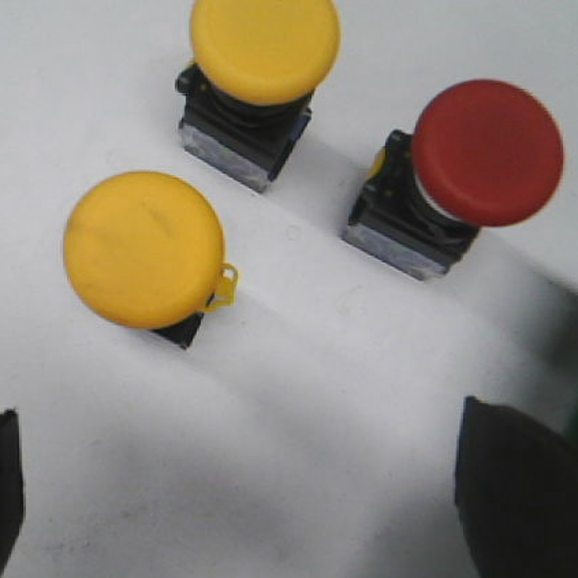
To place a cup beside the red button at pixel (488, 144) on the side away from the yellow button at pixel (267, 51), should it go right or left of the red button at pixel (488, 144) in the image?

right

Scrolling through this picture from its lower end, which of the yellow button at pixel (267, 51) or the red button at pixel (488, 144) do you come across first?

the red button

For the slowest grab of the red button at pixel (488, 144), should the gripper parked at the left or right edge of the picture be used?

left

